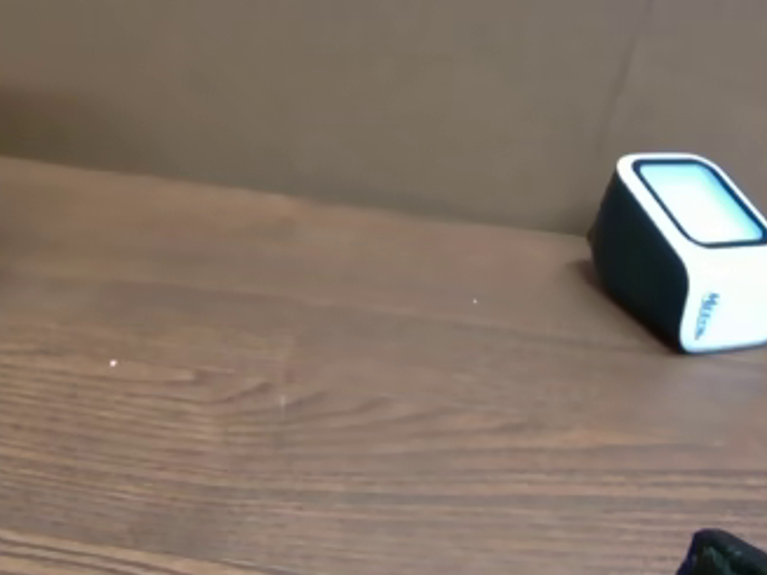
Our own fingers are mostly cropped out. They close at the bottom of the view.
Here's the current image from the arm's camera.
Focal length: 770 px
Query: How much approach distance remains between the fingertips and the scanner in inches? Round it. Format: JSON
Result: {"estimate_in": 14}
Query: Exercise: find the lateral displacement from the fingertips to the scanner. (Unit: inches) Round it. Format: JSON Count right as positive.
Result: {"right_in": 9}
